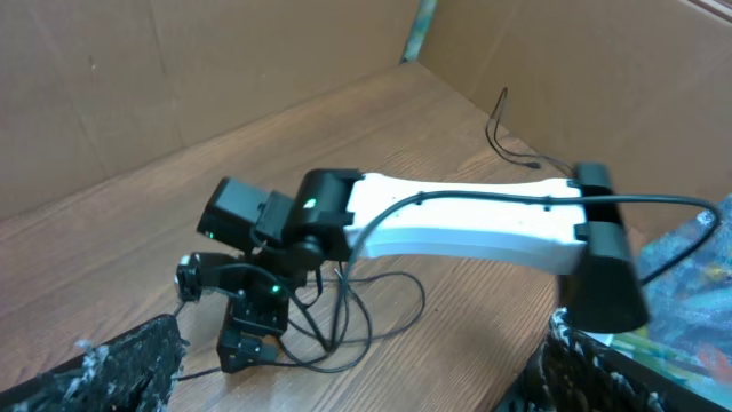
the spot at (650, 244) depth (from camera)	36.0 inches
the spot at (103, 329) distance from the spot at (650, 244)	45.6 inches
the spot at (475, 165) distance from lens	36.6 inches
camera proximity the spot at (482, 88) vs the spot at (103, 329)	the spot at (103, 329)
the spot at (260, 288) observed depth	15.9 inches
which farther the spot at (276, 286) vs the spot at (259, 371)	the spot at (259, 371)
